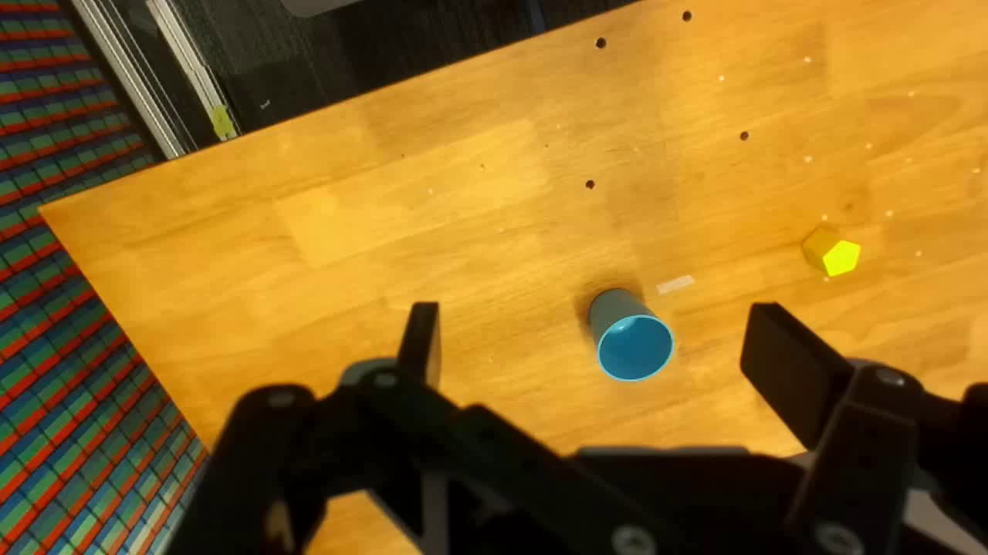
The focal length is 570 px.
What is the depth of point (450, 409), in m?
0.10
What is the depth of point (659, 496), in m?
0.09
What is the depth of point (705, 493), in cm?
8.7
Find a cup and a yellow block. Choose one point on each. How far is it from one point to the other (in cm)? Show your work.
Cup: at (634, 348), depth ≈ 64.2 cm
Yellow block: at (839, 257), depth ≈ 62.1 cm
Gap across the image ≈ 24.2 cm
Depth gap = 64.2 − 62.1 = 2.1 cm
Straight-line distance = √(gap across the image² + depth gap²) = √(24.2² + 2.1²) = 24.3 cm
